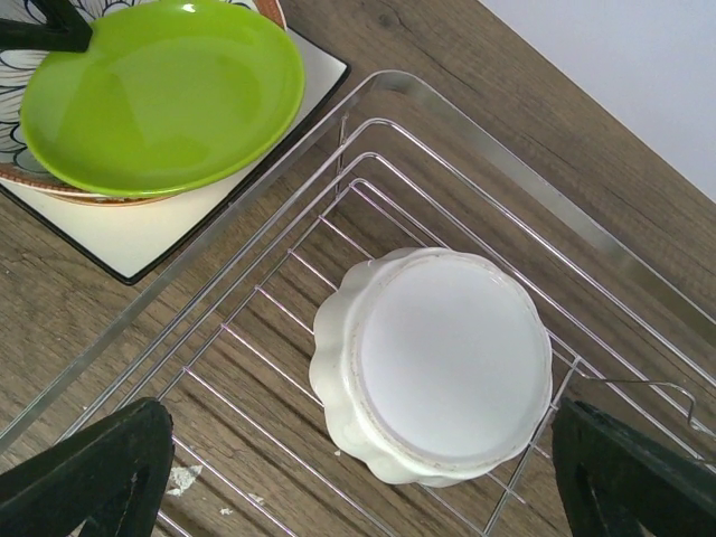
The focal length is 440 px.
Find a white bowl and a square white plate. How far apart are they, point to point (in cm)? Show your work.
White bowl: at (436, 364), depth ≈ 21.9 cm
Square white plate: at (168, 229), depth ≈ 25.9 cm
Offset across the image ≈ 16.8 cm
Depth offset = 25.9 - 21.9 = 4.0 cm
Distance = sqrt(offset across the image^2 + depth offset^2) = sqrt(16.8^2 + 4.0^2) = 17.3 cm
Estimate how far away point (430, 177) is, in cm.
33.7
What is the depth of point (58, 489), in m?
0.06
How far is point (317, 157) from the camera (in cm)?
31.8
